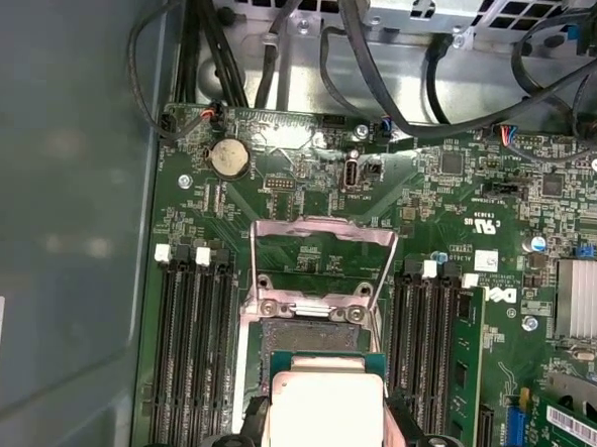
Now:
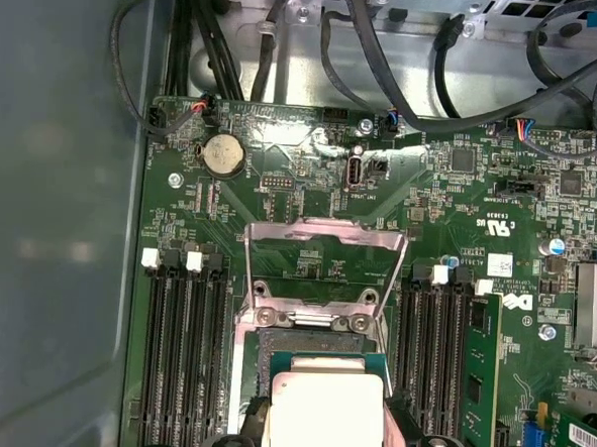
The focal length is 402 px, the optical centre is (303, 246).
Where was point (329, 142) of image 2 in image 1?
[328, 147]
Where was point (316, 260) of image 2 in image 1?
[315, 256]
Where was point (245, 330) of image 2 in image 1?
[250, 320]
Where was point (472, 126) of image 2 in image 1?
[460, 132]
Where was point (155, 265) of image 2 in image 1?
[166, 260]
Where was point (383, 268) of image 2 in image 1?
[377, 263]
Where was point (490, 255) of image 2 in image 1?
[477, 252]
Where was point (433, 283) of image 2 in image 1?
[423, 276]
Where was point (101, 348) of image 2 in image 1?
[117, 335]
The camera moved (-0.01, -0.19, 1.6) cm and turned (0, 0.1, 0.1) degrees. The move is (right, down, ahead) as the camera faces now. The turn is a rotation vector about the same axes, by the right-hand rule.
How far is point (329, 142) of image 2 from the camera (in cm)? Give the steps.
Same point in image 1: (328, 147)
Lens distortion: small
Corrected for the turn = (328, 147) rotated by (0, -0.1, -0.1) degrees = (327, 147)
Disparity in y = 147 − 142 = 5 px, too small to triangulate
Depth ≈ 20.6 cm
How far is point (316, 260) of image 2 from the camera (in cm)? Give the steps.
Same point in image 1: (315, 256)
Lens distortion: small
Corrected for the turn = (315, 256) rotated by (0, -0.1, -0.1) degrees = (314, 256)
Disparity in y = 256 − 260 = -4 px, too small to triangulate
Depth ≈ 20.3 cm
